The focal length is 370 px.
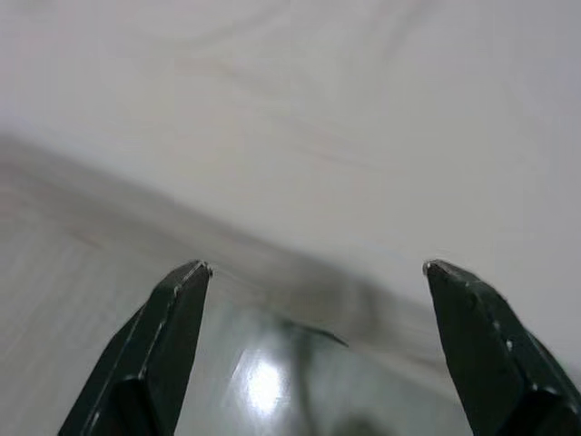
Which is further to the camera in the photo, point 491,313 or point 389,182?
point 389,182

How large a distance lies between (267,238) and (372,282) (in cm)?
7.5

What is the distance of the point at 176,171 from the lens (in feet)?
0.892

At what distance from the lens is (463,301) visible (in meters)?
0.089

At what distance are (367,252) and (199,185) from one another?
0.127m

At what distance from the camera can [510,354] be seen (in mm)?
70

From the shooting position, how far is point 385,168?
0.258 m

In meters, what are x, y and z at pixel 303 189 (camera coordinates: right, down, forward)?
(0.008, -0.019, 0.256)

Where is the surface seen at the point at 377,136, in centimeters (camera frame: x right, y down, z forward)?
(6.2, -5.8, 26.9)

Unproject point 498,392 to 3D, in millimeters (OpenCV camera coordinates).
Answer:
(41, 35, 72)

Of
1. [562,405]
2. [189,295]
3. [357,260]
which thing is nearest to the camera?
[562,405]

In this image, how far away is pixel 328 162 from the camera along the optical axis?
263 mm

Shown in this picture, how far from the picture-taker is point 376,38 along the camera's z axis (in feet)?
1.027

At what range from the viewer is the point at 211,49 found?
1.043ft

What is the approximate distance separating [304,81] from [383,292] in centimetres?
17.7

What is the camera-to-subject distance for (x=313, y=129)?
275 mm

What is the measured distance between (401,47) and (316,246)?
0.625 feet

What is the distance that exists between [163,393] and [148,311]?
17mm

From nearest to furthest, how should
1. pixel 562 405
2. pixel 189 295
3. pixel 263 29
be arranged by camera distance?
pixel 562 405 < pixel 189 295 < pixel 263 29

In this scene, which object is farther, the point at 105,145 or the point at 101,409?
the point at 105,145

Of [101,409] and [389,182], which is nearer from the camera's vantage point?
[101,409]

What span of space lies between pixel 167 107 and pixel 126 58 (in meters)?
0.074

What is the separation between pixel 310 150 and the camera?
10.54 inches
